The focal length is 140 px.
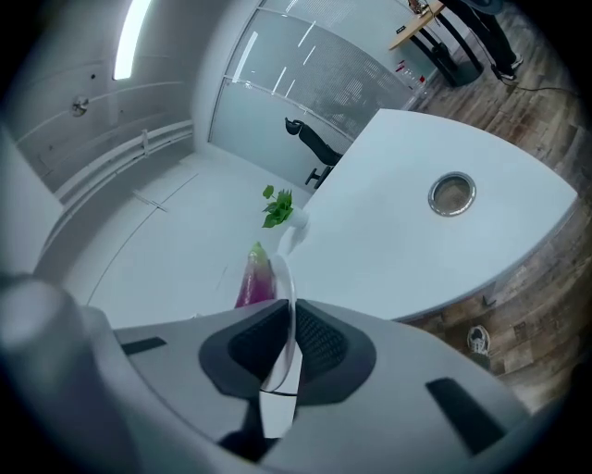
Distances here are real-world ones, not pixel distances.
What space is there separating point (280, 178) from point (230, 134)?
43.68 inches

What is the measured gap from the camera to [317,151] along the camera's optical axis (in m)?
1.41

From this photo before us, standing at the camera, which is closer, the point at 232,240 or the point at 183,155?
the point at 232,240

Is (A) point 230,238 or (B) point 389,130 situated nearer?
(B) point 389,130

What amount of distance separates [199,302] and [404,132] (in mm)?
1655

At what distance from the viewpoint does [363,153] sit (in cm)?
38.9

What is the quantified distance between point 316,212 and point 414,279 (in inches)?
17.82

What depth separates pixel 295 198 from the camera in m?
2.27

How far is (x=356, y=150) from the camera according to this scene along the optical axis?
0.45m

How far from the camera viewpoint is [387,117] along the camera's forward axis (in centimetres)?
32.1

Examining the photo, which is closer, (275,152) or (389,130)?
(389,130)

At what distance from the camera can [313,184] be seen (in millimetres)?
2321

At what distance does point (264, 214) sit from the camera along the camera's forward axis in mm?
1891

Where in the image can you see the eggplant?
(253,278)

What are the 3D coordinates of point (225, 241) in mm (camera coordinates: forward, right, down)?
(1480, -788, 82)

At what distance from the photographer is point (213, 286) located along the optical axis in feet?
3.91

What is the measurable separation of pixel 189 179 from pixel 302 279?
223.7 cm

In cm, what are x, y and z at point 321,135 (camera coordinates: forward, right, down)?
(173.1, 37.1, -139.4)
